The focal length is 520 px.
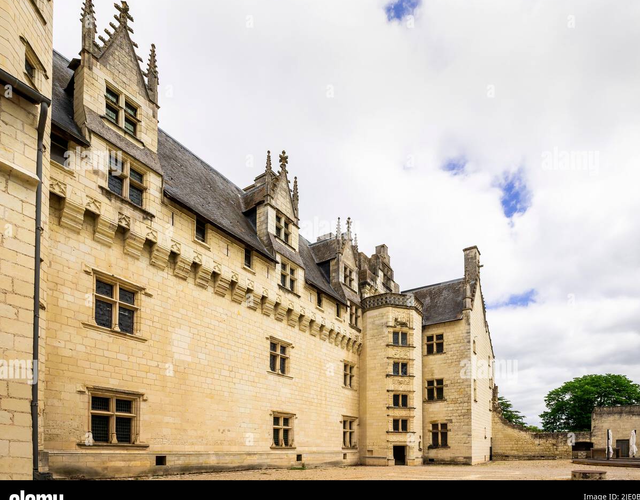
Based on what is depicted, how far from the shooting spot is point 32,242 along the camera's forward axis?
8.35 meters

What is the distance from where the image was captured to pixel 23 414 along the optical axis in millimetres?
7648

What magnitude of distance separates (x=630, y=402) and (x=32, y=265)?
66441 millimetres

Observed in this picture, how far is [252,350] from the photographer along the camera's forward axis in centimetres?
2094

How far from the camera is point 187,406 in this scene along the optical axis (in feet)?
56.8

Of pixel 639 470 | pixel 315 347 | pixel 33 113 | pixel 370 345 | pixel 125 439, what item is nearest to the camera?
pixel 33 113

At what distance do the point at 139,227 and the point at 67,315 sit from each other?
12.0 feet

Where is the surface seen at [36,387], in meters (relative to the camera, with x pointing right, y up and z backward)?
(-5.42, -2.63, -9.98)

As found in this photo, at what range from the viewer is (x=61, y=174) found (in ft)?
47.8

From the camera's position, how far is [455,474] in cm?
1886

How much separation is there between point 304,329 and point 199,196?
8280mm

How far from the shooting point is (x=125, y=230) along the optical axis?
16.2 metres

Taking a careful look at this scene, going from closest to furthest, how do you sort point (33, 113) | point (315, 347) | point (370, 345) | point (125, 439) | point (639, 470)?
point (33, 113), point (125, 439), point (639, 470), point (315, 347), point (370, 345)

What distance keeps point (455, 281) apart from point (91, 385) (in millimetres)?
27236

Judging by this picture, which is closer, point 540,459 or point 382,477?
point 382,477

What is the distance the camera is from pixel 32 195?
852 cm

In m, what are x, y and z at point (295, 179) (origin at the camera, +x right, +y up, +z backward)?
(-1.32, 3.75, -27.62)

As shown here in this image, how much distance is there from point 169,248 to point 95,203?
9.86 ft

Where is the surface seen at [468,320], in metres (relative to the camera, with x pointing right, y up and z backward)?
(9.21, -4.42, -31.92)

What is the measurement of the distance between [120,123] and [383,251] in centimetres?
2499

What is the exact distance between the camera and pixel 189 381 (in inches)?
693

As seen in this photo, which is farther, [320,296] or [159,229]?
[320,296]

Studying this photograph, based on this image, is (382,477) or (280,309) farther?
(280,309)
